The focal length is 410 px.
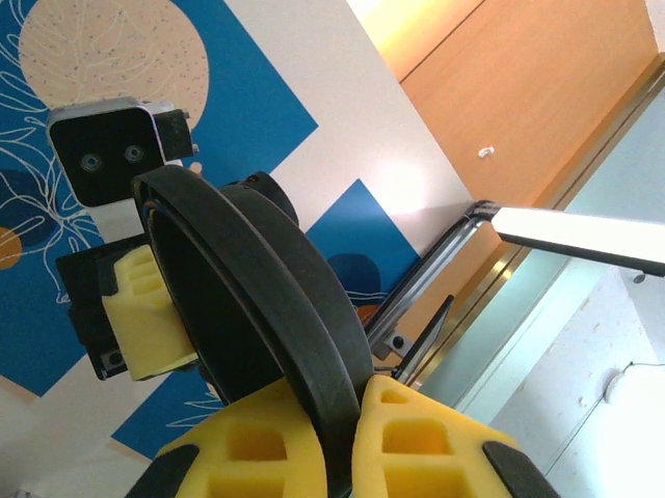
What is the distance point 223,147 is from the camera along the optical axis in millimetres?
664

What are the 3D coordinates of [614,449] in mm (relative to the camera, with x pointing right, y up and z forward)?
(2042, -1463, 2935)

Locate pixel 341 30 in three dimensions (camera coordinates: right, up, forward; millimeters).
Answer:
(15, 389, 724)

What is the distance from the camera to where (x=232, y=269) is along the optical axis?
0.231 feet

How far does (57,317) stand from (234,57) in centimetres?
48.0

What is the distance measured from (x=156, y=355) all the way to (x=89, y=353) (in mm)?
83

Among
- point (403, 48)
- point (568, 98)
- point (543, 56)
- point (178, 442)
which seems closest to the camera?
point (178, 442)

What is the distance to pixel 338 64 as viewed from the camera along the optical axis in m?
0.732

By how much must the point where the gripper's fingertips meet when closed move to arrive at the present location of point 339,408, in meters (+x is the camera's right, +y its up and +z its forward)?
(0.000, 0.006, -0.020)

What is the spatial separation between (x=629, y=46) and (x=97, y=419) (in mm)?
1800

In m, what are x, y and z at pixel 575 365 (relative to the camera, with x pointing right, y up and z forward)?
(1.504, -0.730, 2.517)

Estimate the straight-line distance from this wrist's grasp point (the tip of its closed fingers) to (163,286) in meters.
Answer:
0.087

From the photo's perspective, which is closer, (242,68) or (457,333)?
(242,68)

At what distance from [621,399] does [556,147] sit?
2484 mm

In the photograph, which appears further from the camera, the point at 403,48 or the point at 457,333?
the point at 457,333

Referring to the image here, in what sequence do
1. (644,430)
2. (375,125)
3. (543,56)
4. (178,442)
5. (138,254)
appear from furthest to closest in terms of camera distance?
1. (644,430)
2. (543,56)
3. (375,125)
4. (138,254)
5. (178,442)

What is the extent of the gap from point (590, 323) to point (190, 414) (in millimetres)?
2577

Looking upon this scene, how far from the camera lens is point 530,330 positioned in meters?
2.355

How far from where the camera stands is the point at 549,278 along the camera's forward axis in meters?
2.391

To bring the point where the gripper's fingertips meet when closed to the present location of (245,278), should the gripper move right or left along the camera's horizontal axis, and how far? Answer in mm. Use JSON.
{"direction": "left", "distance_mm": 17}

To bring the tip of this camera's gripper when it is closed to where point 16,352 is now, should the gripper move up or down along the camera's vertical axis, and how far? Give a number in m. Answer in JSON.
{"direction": "down", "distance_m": 0.114}

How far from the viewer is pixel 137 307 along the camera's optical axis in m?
0.139

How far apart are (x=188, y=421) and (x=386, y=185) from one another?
1.884 ft

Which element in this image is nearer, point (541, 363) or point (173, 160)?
point (173, 160)

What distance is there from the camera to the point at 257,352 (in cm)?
13.2

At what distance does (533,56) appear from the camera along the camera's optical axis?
1161 millimetres

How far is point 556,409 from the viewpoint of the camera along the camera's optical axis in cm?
251.3
